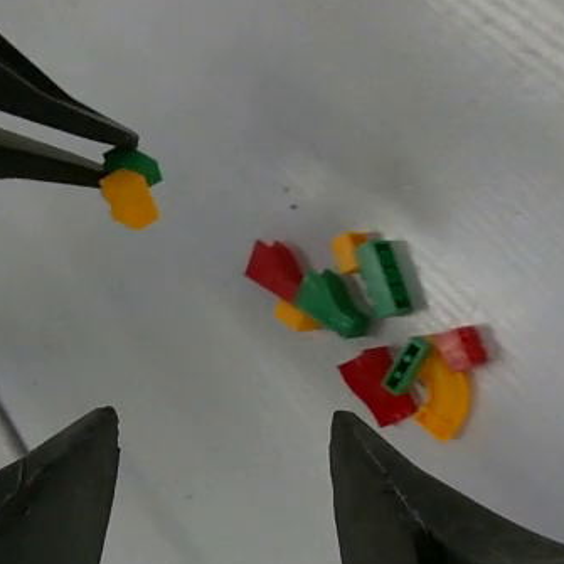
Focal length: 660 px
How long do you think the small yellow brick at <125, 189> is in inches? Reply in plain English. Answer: Probably 0.8 inches.
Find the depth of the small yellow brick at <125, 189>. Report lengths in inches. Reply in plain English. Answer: Somewhere near 8.8 inches.
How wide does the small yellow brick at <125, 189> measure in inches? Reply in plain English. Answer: About 0.5 inches across.
